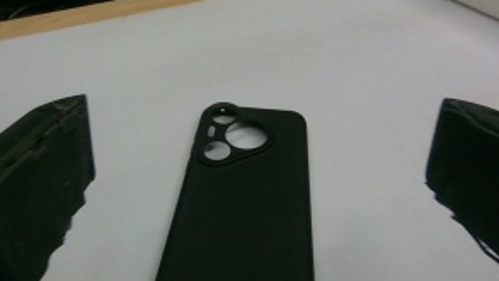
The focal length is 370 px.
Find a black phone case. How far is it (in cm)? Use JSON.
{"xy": [237, 261], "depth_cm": 18.5}
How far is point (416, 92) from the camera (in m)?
0.308
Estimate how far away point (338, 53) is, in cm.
35.6
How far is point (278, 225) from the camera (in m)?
0.201
